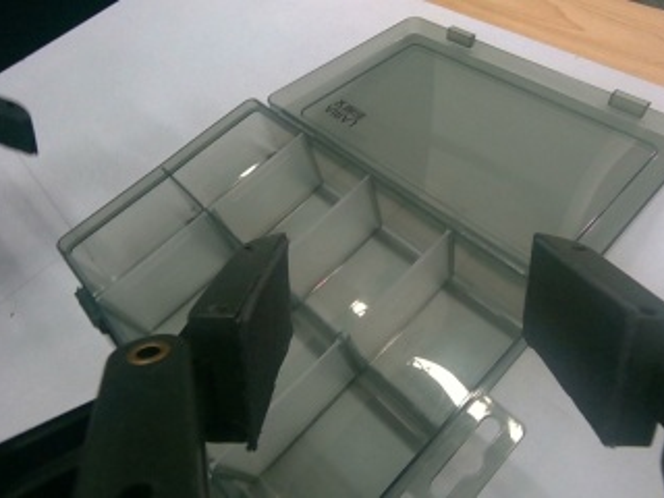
Work out how far the spot at 472,146 is from the camera's viewpoint. Tell me briefly. Answer: Maybe 0.260 meters.
Work out how far the spot at 63,115 is from the camera's viewpoint. Tell me briefly. Answer: Maybe 0.371 meters.
Work out how far the spot at 395,54 is from the camera's viewpoint. Tell me briefly. Answer: Maybe 0.317 meters.
